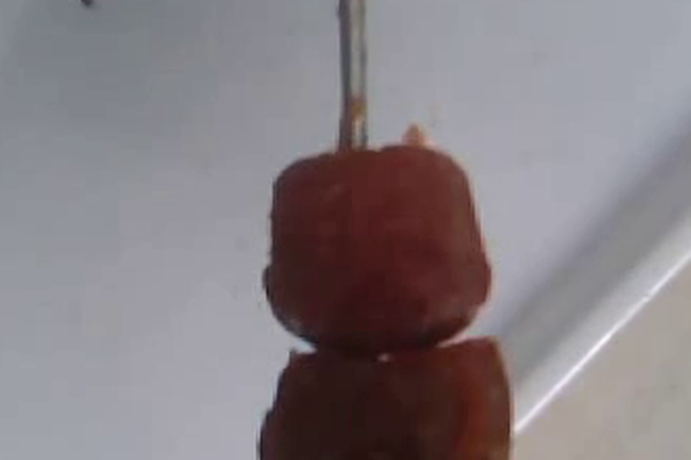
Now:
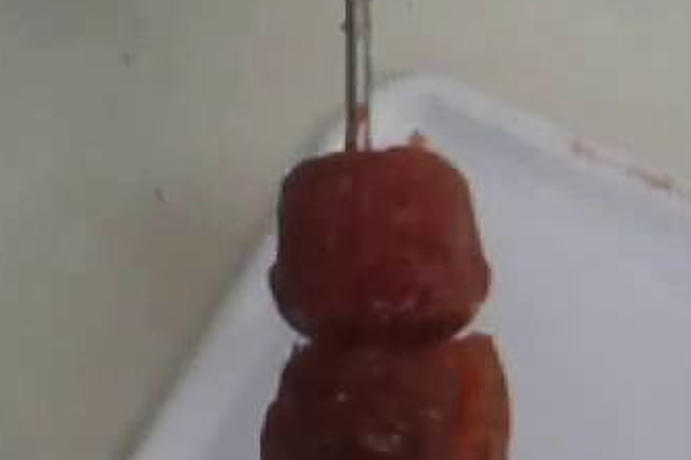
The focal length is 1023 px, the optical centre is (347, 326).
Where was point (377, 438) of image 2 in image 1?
moved
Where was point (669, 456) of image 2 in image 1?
out of view
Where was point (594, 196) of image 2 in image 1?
out of view
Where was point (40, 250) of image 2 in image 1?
out of view
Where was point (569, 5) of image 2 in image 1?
out of view
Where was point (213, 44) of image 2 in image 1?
out of view
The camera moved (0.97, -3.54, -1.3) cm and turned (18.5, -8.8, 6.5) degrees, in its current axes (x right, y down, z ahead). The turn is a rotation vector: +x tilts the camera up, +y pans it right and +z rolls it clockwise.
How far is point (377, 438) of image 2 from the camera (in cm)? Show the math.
Same point in image 1: it moved, so can't triangulate
Estimated depth ≈ 10.6 cm
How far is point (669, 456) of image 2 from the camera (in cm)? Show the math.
Same point in image 1: out of view, so can't triangulate
Estimated depth ≈ 22.6 cm
